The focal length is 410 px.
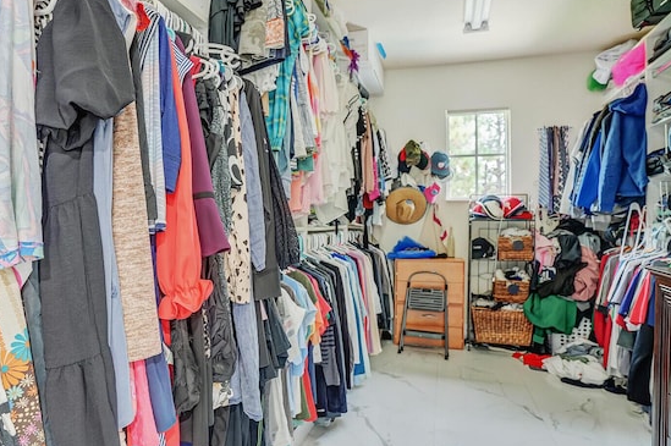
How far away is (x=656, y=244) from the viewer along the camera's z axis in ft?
8.08

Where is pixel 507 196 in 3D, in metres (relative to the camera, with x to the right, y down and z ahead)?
(1.65, -0.26, 3.99)

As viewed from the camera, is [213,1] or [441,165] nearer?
[213,1]

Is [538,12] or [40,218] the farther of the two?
[538,12]

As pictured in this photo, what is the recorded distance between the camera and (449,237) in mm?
4054

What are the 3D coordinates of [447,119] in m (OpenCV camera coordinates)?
(1.13, -1.05, 4.18)

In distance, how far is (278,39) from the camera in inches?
55.0

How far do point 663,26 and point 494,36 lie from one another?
1172 millimetres

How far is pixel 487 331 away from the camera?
3.69m

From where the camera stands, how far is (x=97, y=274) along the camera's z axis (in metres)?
0.69

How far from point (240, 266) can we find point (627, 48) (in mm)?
3824

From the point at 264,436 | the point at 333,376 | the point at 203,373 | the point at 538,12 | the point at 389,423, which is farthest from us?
the point at 538,12

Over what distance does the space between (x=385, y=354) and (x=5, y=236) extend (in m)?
3.28

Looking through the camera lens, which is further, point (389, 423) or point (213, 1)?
point (389, 423)

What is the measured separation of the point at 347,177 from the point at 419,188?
190 centimetres

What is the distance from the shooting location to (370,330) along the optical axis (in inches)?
104

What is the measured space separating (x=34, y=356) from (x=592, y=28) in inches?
159

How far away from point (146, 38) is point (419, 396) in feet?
8.41

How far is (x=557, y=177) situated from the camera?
366 cm

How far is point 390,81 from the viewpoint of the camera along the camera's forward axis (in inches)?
168

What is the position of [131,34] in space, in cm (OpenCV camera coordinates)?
(-40, -37, 80)

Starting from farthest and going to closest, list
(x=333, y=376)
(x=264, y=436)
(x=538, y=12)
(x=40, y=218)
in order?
(x=538, y=12) → (x=333, y=376) → (x=264, y=436) → (x=40, y=218)

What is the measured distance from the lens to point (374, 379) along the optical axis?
9.78 ft
